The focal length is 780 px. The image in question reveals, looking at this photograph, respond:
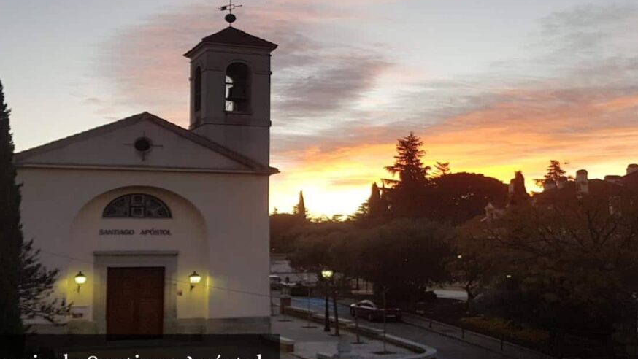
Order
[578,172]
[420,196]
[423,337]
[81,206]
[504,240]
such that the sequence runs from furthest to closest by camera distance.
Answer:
[420,196] → [578,172] → [423,337] → [504,240] → [81,206]

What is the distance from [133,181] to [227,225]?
3232mm

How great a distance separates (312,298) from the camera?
1990 inches

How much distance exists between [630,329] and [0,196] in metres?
18.1

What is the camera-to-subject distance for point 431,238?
140ft

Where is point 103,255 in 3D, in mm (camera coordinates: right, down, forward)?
(-6520, 2284, 23393)

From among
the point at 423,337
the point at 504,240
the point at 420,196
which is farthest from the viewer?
the point at 420,196

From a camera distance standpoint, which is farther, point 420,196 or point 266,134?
point 420,196

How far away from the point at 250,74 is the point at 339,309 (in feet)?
71.7

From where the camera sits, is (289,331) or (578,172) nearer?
(289,331)

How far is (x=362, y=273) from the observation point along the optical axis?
43.6m

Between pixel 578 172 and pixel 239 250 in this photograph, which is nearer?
pixel 239 250

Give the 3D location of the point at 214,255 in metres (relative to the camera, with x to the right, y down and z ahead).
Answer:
(-3.27, 2.40, 24.43)

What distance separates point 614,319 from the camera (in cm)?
2707

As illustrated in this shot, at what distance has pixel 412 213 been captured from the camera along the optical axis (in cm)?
7200

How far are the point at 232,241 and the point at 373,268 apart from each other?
62.0 feet

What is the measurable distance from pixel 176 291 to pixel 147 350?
2.30 metres

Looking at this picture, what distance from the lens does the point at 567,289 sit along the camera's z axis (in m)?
25.2

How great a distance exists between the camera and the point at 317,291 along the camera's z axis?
5304 centimetres

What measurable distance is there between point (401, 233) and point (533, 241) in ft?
53.3

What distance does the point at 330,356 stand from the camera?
20.3 meters

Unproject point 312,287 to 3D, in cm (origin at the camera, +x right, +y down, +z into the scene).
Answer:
(-43, 743, 5366)

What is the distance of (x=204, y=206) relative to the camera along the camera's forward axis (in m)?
24.5
